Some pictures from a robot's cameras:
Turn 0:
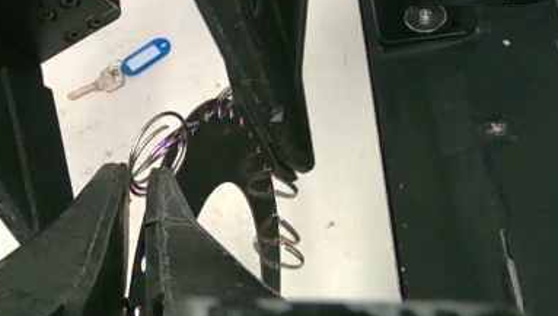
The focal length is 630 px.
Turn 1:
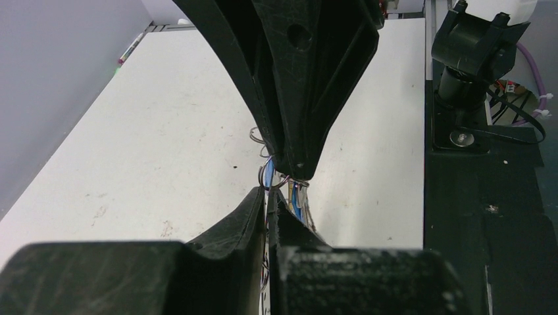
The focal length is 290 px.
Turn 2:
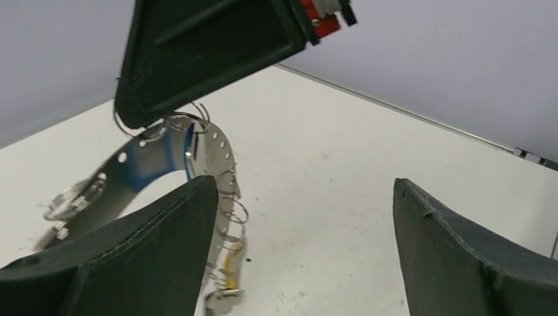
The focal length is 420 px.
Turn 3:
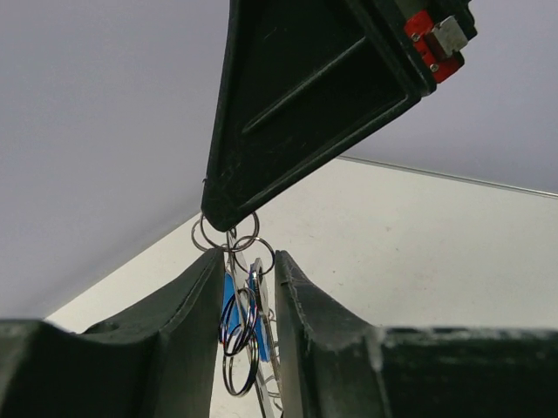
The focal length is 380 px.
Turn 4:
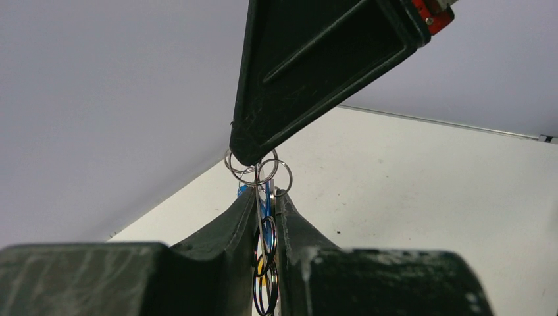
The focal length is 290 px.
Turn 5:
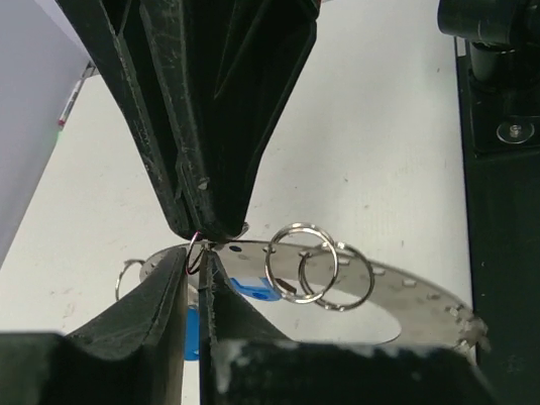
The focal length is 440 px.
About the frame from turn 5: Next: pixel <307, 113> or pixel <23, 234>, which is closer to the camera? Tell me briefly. Pixel <307, 113>.
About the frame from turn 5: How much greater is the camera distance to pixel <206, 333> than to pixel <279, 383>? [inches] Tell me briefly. Roughly 1.9 inches farther from the camera.
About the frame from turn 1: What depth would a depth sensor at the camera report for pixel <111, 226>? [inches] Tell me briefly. About 18.0 inches from the camera.
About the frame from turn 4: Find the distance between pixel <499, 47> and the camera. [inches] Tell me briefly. 22.5 inches, roughly.
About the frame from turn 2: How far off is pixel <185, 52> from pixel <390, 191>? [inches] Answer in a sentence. They're about 18.1 inches apart.
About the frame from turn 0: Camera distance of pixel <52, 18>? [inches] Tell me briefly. Roughly 7.7 inches from the viewpoint.
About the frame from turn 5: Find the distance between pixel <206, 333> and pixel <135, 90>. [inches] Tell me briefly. Approximately 2.9 inches.
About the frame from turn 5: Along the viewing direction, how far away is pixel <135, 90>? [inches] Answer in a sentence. Its depth is about 4.7 inches.
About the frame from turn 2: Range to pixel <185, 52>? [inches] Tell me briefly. Somewhere near 5.8 inches.
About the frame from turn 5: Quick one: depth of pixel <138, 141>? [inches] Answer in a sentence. The depth is 5.0 inches.
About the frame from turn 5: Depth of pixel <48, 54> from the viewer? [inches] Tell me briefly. 34.4 inches or so.
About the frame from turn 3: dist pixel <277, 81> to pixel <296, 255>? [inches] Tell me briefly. About 20.9 inches apart.
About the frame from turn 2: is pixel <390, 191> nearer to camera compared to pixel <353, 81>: Yep.
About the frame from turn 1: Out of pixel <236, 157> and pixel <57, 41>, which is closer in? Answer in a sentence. I'd say pixel <236, 157>.
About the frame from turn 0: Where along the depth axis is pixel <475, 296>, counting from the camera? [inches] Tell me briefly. Around 15.8 inches.
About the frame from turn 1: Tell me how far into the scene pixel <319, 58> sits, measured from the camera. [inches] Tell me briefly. Depth: 4.2 inches.
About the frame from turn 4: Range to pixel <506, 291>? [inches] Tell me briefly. Roughly 14.2 inches.
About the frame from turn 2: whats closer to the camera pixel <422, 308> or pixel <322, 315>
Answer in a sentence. Pixel <422, 308> is in front.
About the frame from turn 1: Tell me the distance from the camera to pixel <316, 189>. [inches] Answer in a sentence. The camera is 16.3 inches from pixel <316, 189>.
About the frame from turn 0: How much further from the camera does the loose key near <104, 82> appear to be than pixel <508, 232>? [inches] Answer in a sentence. The gap is 4.6 inches.
